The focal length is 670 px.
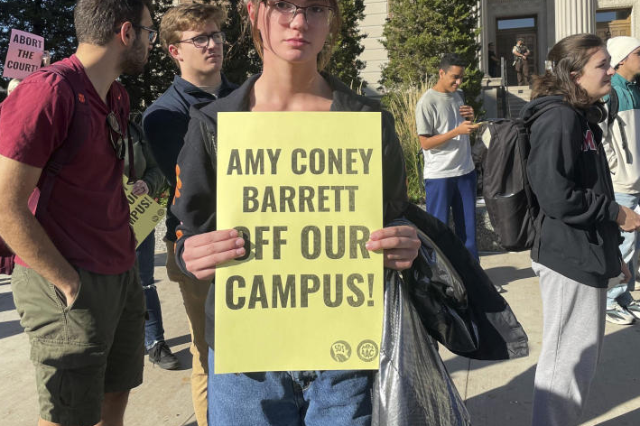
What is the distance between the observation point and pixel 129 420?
397 centimetres

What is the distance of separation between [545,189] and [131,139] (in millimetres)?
1771

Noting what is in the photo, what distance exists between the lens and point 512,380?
4.24 meters

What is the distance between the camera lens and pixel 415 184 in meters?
9.21

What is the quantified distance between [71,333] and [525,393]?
2780 mm

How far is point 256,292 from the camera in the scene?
170cm

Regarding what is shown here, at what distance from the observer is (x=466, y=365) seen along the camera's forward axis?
455cm

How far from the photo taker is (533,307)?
5.69m

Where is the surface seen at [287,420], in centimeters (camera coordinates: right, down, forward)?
(-9, 55, 180)

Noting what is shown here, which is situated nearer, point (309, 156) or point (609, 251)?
point (309, 156)

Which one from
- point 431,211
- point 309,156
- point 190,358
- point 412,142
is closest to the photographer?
point 309,156

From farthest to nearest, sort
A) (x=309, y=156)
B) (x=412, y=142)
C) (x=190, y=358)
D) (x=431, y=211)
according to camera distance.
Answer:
(x=412, y=142), (x=431, y=211), (x=190, y=358), (x=309, y=156)

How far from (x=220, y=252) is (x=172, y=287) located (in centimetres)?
548

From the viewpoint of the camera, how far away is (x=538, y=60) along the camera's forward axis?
31664mm

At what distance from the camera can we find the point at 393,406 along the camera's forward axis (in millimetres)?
1692

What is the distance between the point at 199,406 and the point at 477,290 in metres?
1.78

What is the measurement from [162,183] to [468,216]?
11.7ft

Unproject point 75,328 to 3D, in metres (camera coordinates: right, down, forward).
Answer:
(-0.83, 0.39, 2.31)

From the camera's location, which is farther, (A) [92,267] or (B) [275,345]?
(A) [92,267]

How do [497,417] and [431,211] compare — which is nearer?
[497,417]

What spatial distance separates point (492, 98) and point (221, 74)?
22.1m

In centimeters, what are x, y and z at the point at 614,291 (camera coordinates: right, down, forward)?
(230, 61, 519)

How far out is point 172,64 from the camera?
1984 cm
